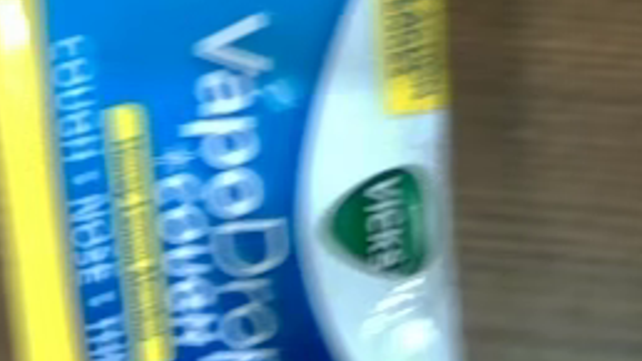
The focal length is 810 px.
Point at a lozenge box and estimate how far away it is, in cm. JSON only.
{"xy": [212, 48], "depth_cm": 13.6}
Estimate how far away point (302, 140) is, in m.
0.14
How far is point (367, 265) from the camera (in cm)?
13.9
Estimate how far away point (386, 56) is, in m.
0.14
